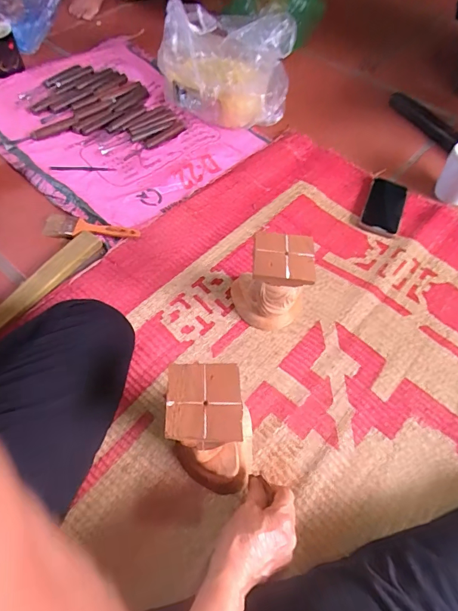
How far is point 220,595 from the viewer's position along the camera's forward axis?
1.188 feet

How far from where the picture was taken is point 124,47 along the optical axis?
0.934m

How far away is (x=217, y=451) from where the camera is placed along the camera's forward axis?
0.478 m

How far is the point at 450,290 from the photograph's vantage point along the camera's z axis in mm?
696

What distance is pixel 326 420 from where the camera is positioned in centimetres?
56.9

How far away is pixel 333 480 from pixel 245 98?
0.725 m

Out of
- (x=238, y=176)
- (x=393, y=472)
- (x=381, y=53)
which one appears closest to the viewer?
(x=393, y=472)

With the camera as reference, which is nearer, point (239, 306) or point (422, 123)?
point (239, 306)

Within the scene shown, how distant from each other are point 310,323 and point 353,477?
0.757ft

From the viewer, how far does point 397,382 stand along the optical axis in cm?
60.5

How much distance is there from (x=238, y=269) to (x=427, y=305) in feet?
1.062

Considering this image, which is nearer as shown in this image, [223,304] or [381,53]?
[223,304]

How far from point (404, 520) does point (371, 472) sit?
63 mm

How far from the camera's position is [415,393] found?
1.962 ft

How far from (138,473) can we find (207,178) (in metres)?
0.554

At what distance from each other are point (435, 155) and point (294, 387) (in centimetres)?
63.1

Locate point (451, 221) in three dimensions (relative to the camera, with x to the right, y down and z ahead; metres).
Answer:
(0.426, -0.162, 0.769)

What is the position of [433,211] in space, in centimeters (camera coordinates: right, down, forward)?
(39.8, -18.4, 77.9)

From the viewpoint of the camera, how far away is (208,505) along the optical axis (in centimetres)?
50.4

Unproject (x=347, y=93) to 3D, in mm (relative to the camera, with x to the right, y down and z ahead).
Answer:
(313, -562, 1040)

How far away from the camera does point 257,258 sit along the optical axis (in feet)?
1.606

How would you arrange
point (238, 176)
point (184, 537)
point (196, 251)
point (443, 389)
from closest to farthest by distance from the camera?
point (184, 537)
point (443, 389)
point (196, 251)
point (238, 176)
